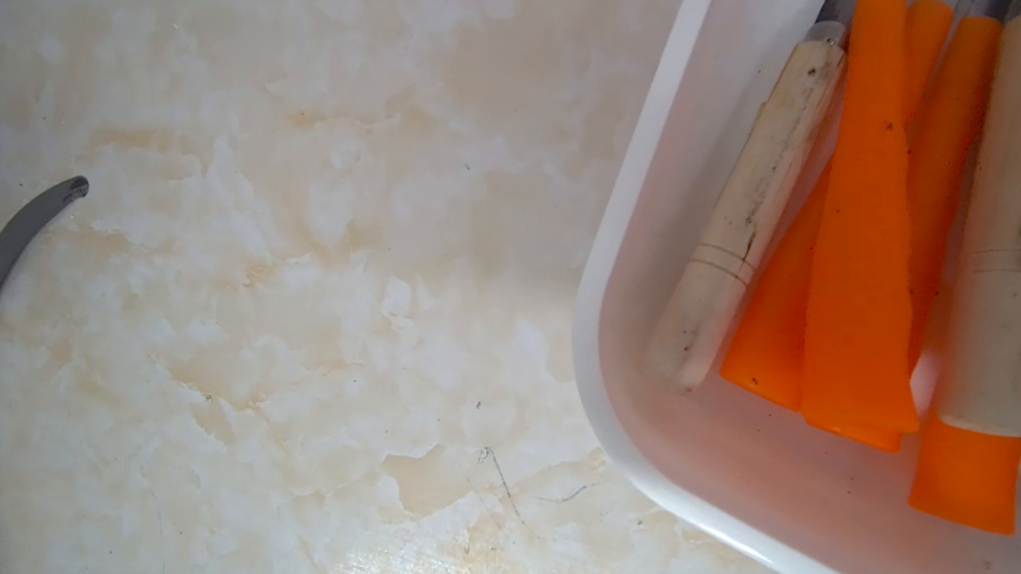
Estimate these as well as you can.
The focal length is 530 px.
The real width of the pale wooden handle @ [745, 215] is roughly 2.1 centimeters.
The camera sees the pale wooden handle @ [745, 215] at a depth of 19.1 centimeters.
